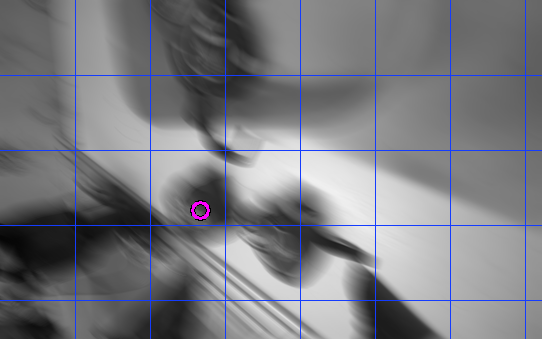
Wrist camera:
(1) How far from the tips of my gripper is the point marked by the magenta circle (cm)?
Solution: 14.1 cm
